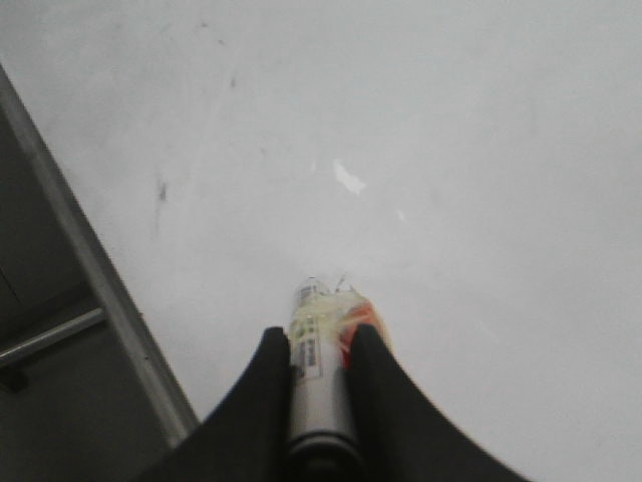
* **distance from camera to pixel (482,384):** 172 mm.
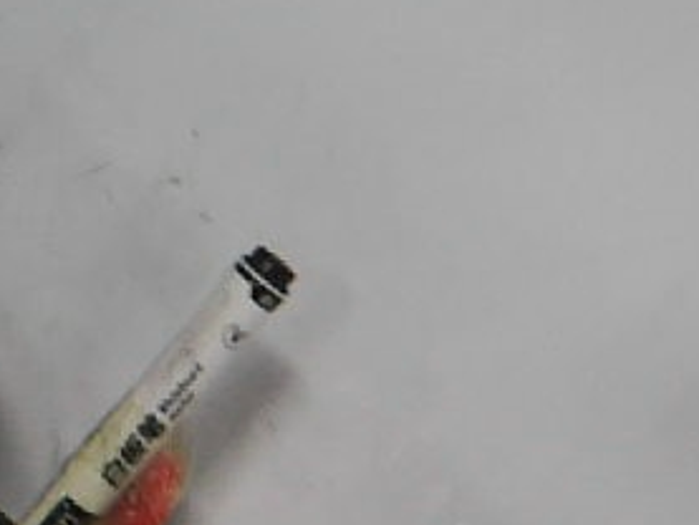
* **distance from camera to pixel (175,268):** 390 mm.
